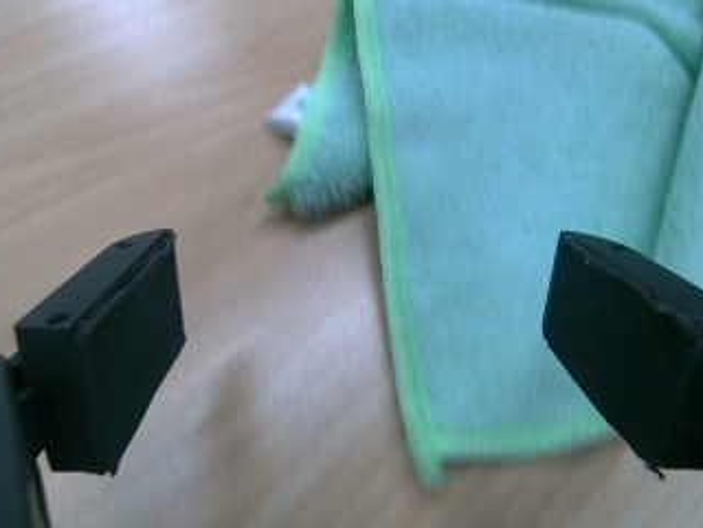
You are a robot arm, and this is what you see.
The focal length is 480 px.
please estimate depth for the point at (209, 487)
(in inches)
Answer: 4.5 inches
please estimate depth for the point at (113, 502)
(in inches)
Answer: 4.4 inches
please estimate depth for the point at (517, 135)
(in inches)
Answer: 6.1 inches
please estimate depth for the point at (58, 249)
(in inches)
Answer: 5.6 inches
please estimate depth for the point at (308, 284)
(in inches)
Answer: 5.5 inches
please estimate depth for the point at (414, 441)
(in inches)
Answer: 4.8 inches
